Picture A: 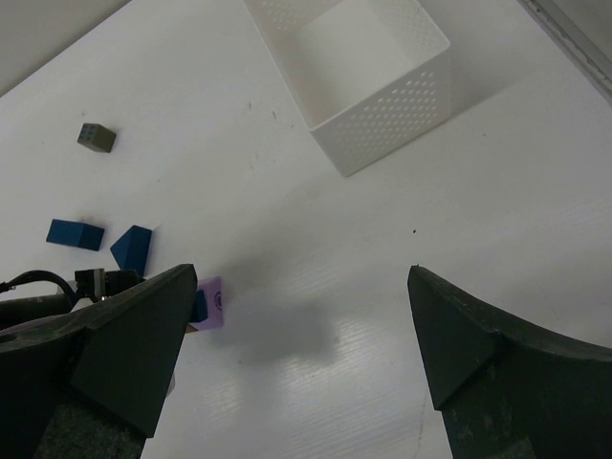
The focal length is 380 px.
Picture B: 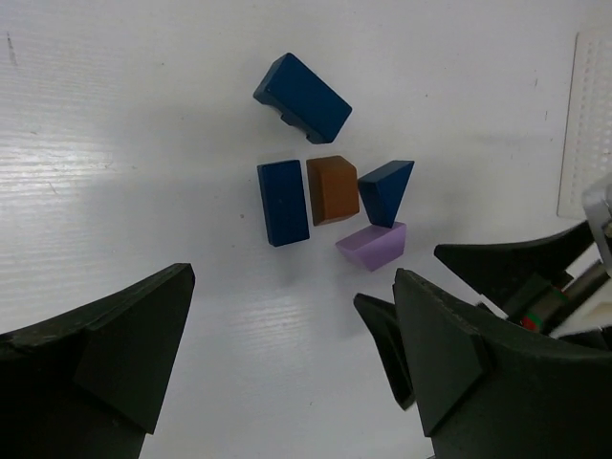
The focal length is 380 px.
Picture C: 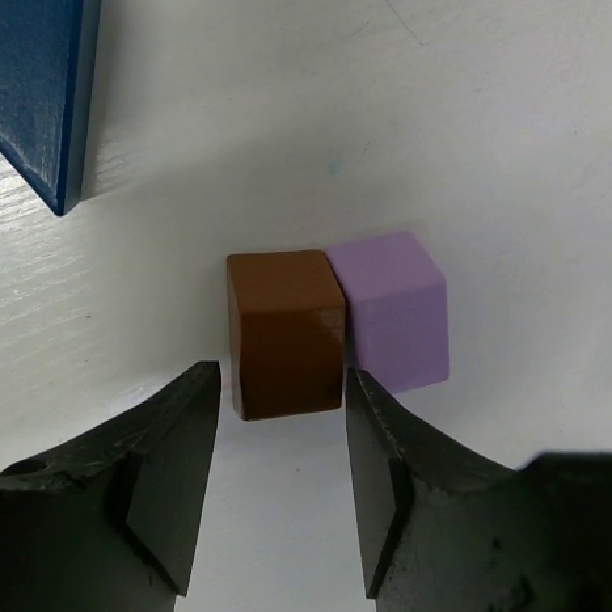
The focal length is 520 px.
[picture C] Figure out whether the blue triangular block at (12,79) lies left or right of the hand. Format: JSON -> {"answer": "left"}
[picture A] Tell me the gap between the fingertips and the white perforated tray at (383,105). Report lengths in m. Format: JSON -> {"answer_m": 0.19}
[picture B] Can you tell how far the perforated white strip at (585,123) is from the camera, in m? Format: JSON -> {"answer_m": 0.39}
